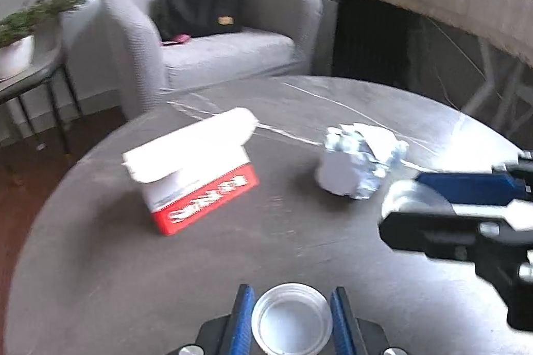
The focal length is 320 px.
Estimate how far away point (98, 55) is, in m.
1.16
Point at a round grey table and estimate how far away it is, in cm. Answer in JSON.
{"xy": [140, 286], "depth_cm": 16.3}
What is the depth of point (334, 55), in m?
1.40
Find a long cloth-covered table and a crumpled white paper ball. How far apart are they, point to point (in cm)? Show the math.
Long cloth-covered table: at (500, 8), depth ≈ 56.6 cm
Crumpled white paper ball: at (359, 167), depth ≈ 19.6 cm
Gap in the image plane ≈ 72.7 cm
Depth gap = 56.6 - 19.6 = 37.0 cm
Total distance = √(gap in the image plane² + depth gap²) = √(72.7² + 37.0²) = 81.6 cm
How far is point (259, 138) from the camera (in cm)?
26.5
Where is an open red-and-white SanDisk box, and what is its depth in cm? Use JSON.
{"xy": [196, 181], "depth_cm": 19.9}
